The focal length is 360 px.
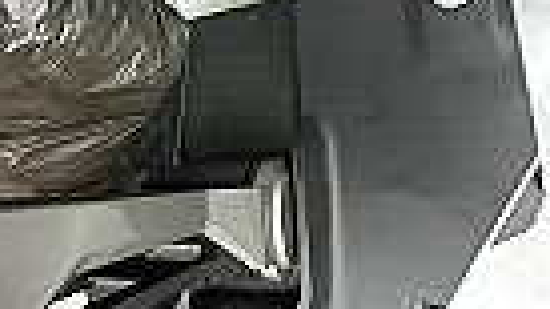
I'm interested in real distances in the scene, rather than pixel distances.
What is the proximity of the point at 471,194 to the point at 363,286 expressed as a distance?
0.139 metres

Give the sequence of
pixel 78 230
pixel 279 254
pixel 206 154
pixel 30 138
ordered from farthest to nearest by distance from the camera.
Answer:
pixel 206 154, pixel 279 254, pixel 30 138, pixel 78 230

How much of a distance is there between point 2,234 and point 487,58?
42.2 cm

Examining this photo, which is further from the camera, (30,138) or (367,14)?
(367,14)

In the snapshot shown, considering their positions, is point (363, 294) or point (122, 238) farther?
point (363, 294)

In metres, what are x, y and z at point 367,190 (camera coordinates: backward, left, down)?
(-0.390, -0.096, 0.038)

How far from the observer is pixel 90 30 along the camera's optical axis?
0.232 metres

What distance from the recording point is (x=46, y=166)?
9.78 inches

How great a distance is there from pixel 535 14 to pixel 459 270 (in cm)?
47.6

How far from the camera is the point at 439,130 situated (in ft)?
1.257

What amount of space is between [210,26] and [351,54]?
0.783ft

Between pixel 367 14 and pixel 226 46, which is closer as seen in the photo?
pixel 367 14

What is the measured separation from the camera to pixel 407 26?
407 millimetres

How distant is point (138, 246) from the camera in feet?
0.660

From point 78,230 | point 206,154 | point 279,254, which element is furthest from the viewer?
point 206,154

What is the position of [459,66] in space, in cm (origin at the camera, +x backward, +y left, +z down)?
(-38.6, -19.0, -9.2)

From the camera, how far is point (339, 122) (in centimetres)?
40.9

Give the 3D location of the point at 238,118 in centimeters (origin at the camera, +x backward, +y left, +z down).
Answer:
(-49.2, 5.0, -4.9)

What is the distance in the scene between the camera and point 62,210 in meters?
0.158

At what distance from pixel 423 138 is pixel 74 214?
0.334m

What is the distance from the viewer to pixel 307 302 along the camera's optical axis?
37.1 cm

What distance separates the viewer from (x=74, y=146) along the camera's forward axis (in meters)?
0.256

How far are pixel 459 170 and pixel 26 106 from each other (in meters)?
0.377
